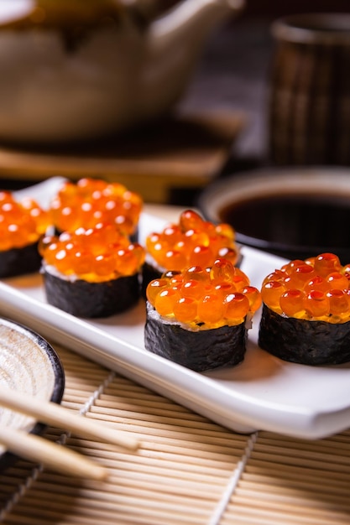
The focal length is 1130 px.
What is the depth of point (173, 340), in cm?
36.6
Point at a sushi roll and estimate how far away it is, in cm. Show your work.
Location: (201, 315)
Opposite edges: (144, 342), (257, 289)
Span in the image = sqrt((257 - 144)^2 + (342 - 289)^2) = 125 px
Actual span ≈ 4.0 cm
Distance = focal length * actual span / span in the image = 1130 * 4.0 / 125 = 36.2 cm
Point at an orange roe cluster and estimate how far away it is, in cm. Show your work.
Location: (205, 295)
Opposite edges: (146, 294), (260, 296)
Span in the image = sqrt((260 - 146)^2 + (296 - 294)^2) = 114 px
Actual span ≈ 3.7 cm
Distance = focal length * actual span / span in the image = 1130 * 3.7 / 114 = 36.7 cm
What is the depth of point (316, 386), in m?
0.356
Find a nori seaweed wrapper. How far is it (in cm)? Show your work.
Location: (195, 344)
Opposite edges: (144, 335), (244, 351)
Span in the image = sqrt((244 - 144)^2 + (351 - 335)^2) = 101 px
Actual span ≈ 3.3 cm
Distance = focal length * actual span / span in the image = 1130 * 3.3 / 101 = 36.9 cm
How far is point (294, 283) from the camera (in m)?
0.372
